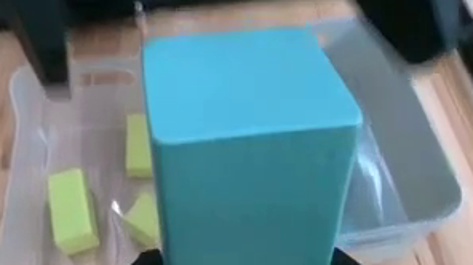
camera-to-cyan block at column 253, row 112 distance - 7.5 cm
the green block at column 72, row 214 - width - 3.3 cm
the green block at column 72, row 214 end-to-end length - 6.8 cm
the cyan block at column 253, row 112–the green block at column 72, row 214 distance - 35.0 cm
